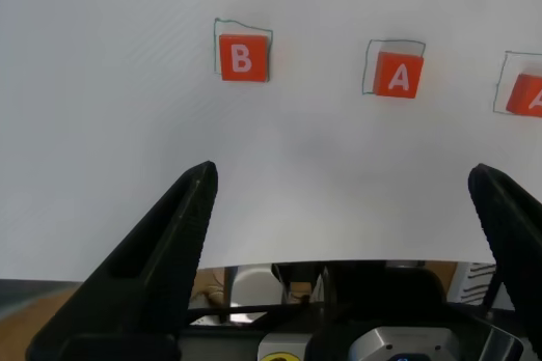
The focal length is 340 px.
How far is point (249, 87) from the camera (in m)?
0.251
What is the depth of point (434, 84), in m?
0.261
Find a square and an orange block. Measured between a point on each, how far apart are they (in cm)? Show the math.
Square: at (541, 65), depth ≈ 26.0 cm
Orange block: at (243, 48), depth ≈ 22.4 cm
Gap in the image plane ≈ 22.6 cm
Depth gap = 26.0 − 22.4 = 3.6 cm
Distance = √(gap in the image plane² + depth gap²) = √(22.6² + 3.6²) = 22.9 cm
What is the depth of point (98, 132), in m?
0.257
